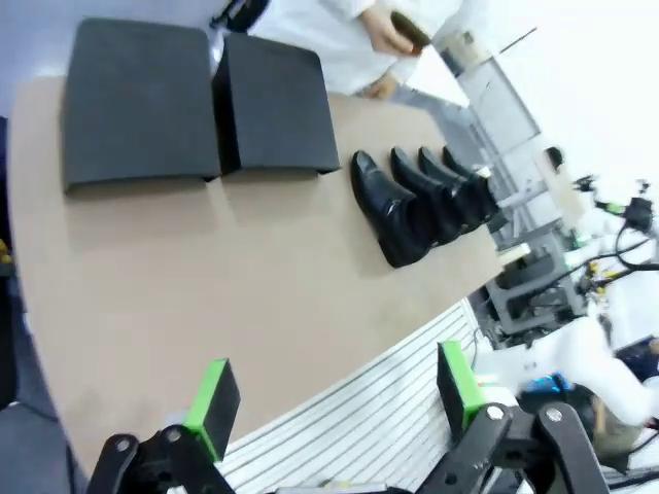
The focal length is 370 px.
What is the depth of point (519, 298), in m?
2.637
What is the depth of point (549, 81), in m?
2.841
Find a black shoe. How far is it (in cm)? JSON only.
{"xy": [399, 220], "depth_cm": 73.5}
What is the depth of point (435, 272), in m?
0.864
